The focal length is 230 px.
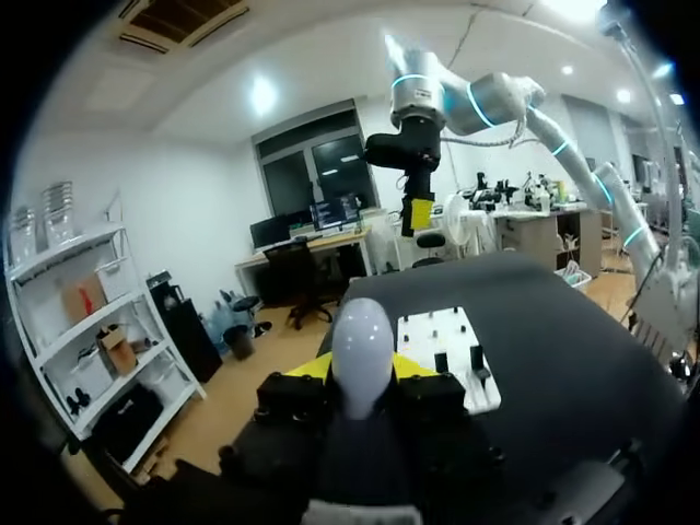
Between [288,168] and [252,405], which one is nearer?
[252,405]

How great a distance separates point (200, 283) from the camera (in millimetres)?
2027

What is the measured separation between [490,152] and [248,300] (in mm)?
3454

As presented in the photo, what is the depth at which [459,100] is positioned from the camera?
11.77 inches

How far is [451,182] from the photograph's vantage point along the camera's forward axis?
2.69 m

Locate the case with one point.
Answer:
[361,347]

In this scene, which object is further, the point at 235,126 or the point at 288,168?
the point at 288,168

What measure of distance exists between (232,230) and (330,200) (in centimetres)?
135.9

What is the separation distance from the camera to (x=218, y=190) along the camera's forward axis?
242.8cm

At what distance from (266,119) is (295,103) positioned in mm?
484

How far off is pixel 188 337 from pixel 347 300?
5.531 feet

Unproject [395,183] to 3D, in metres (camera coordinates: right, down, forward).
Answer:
(0.462, -1.113, 2.875)

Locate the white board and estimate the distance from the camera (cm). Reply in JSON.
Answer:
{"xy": [451, 338], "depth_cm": 41.4}

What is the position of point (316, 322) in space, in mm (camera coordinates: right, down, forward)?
(-446, 556, 2276)

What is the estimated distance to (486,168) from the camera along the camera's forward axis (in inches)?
98.19

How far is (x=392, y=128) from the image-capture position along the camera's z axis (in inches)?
104.12

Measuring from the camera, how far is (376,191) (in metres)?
2.98

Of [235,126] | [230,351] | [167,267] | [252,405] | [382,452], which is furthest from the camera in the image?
[235,126]

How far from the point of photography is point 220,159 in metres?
2.46
